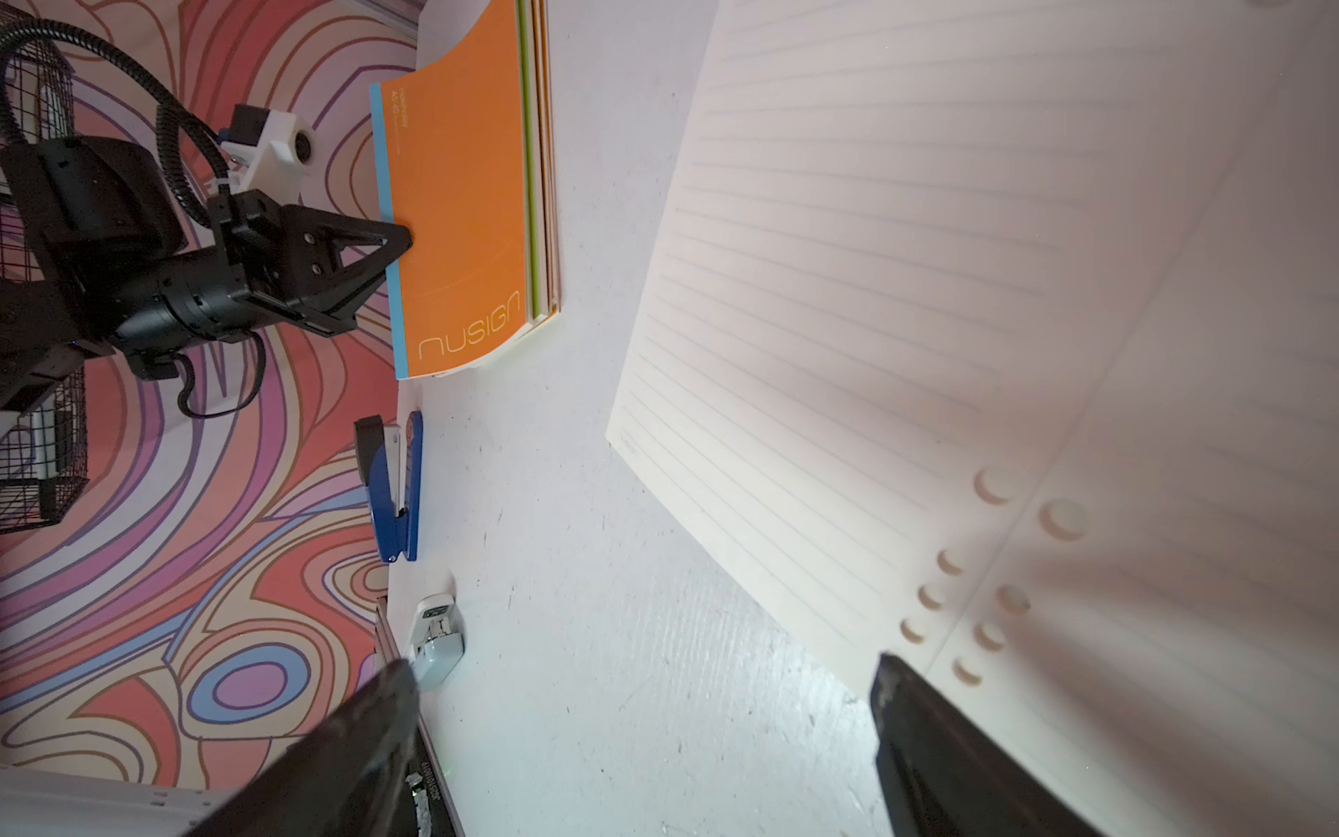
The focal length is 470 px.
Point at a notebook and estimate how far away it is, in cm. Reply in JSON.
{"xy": [462, 126], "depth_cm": 34.1}
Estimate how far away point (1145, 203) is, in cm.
8.9
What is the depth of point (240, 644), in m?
0.585
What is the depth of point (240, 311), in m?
0.325
